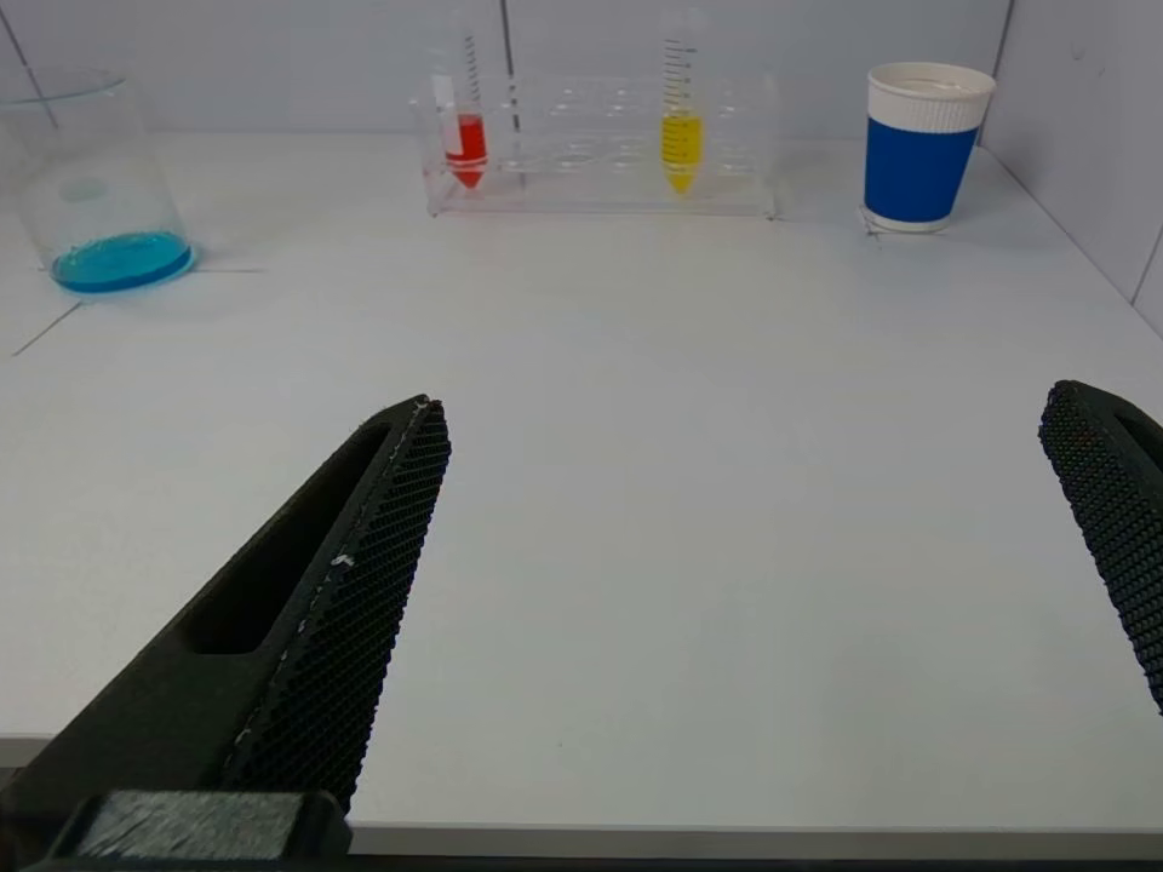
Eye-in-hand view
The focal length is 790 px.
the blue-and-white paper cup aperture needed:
0.06 m
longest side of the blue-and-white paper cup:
0.11 m
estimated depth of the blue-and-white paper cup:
0.46 m
